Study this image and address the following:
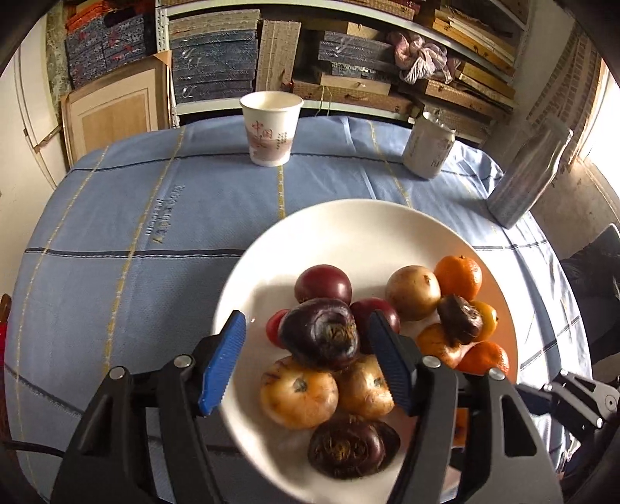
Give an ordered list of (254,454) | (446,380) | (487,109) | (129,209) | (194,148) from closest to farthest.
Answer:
(446,380) → (254,454) → (129,209) → (194,148) → (487,109)

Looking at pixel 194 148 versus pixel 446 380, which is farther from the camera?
pixel 194 148

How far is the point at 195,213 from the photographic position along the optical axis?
8.98 inches

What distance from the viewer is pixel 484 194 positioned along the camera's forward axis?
0.331 meters

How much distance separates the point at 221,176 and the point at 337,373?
0.246 meters

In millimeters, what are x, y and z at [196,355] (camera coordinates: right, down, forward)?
(-43, 39, 80)

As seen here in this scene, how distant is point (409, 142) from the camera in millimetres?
299

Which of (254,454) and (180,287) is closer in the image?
(254,454)

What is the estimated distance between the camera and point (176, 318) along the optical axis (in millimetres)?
166

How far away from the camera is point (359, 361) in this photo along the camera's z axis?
13.4 cm

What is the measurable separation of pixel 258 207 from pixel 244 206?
1.5 centimetres

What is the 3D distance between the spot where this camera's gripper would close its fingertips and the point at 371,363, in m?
0.050

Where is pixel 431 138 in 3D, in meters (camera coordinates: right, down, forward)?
(0.169, -0.159, 0.265)

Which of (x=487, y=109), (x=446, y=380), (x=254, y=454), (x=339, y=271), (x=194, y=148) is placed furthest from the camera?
(x=487, y=109)

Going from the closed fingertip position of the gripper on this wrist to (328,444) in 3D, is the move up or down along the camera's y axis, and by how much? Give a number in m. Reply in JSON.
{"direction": "down", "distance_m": 0.062}

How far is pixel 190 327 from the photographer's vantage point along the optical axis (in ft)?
0.537

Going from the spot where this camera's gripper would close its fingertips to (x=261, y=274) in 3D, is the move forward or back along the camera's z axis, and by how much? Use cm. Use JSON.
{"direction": "forward", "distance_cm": 3.7}

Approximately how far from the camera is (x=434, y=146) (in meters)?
0.269

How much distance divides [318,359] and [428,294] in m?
0.096

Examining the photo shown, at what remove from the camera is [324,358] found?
0.381 feet

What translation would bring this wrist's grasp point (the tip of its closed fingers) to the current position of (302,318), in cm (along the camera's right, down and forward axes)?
(-0.2, -0.2, -0.9)

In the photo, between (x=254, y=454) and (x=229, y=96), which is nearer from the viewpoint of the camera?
(x=254, y=454)

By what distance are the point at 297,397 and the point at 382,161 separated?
32.8 cm

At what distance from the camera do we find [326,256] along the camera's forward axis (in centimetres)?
20.0

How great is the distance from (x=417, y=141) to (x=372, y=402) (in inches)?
12.51

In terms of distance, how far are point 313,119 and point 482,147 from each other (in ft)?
4.766

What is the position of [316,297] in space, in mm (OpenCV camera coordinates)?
(5, 24, 135)
